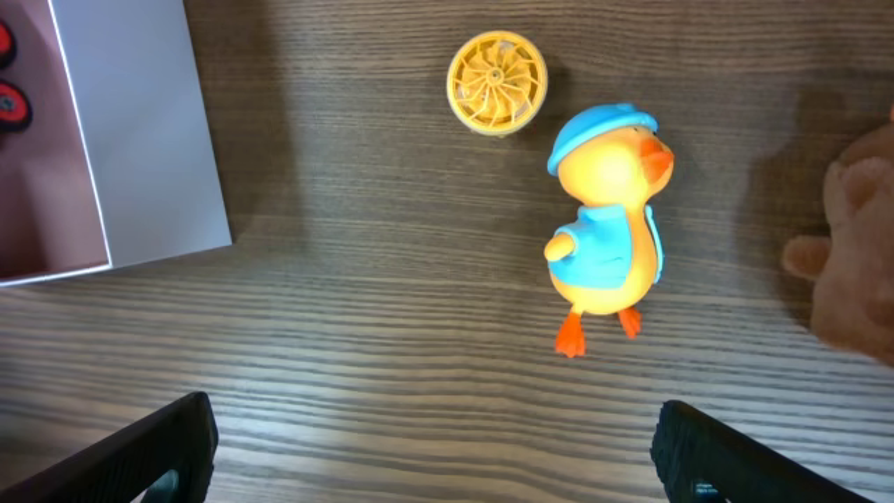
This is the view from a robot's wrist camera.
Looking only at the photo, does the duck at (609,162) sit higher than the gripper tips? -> yes
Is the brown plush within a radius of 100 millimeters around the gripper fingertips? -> no
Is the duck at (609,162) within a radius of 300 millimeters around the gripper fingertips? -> yes
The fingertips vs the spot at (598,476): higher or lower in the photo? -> higher
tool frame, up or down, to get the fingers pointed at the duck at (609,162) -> up
